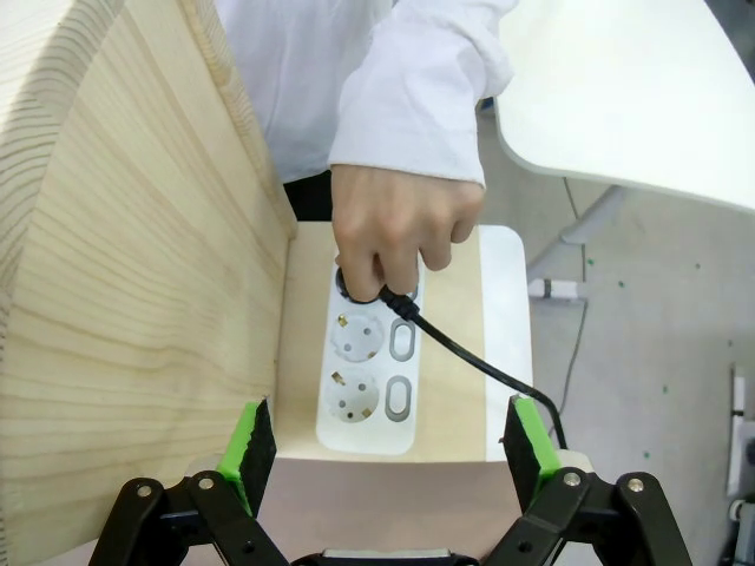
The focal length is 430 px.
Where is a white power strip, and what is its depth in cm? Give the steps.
Pixel: (371, 356)
Opposite edges: (323, 356), (418, 366)
Size in pixels = sqrt((418 - 323)^2 + (366 - 356)^2) = 96 px
Real size ≈ 6.7 cm
Depth = focal length * real size / size in pixels = 430 * 6.7 / 96 = 30.0 cm
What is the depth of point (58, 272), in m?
0.084
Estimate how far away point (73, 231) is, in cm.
8.9
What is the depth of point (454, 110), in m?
0.224
